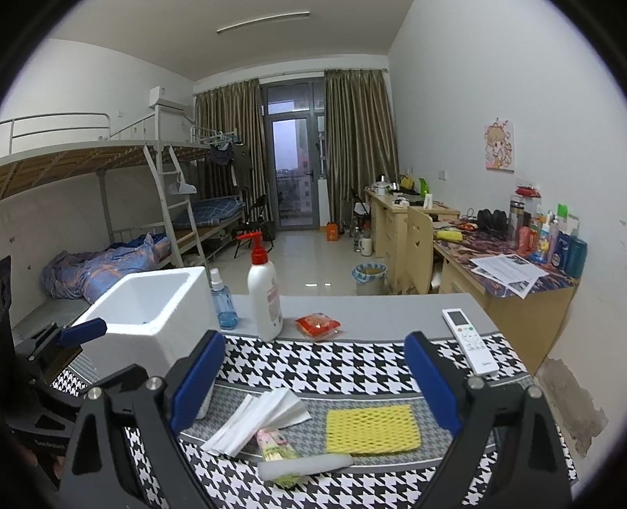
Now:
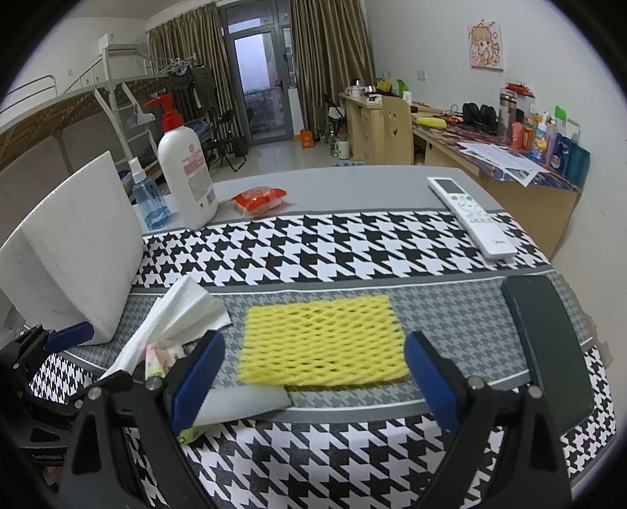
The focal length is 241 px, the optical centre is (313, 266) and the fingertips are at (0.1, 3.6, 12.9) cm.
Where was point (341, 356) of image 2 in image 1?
[383, 438]
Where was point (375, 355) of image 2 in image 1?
[401, 437]
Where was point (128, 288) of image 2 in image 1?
[213, 380]
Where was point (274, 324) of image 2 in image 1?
[344, 421]
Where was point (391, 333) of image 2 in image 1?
[410, 425]
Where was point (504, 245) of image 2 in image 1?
[490, 366]
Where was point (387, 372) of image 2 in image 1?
[407, 445]
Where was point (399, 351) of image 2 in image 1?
[414, 435]
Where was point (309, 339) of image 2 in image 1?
[364, 429]
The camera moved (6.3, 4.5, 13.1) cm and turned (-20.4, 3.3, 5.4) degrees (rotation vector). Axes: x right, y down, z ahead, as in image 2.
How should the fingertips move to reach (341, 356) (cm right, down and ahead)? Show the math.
In image 1: (383, 438)
Lens distortion: too large to triangulate
Estimated depth ≈ 14.8 cm
Right of the camera ≈ 1.8 cm
Down from the camera ≈ 5.8 cm
From the fingertips = (right, down, depth) - fingertips = (1.8, 5.8, 14.8) - (0.1, 3.6, 12.9) = (1.7, 2.2, 1.9) cm
If I closed now, would that point be between the fingertips? no
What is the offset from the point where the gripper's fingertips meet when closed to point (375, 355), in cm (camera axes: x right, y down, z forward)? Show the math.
In image 1: (401, 437)
Lens distortion: too large to triangulate
Estimated depth ≈ 14.6 cm
Right of the camera ≈ 4.0 cm
Down from the camera ≈ 5.8 cm
From the fingertips = (right, down, depth) - fingertips = (4.0, 5.8, 14.6) - (0.1, 3.6, 12.9) = (3.9, 2.2, 1.7) cm
If I closed now, would that point be between the fingertips? no
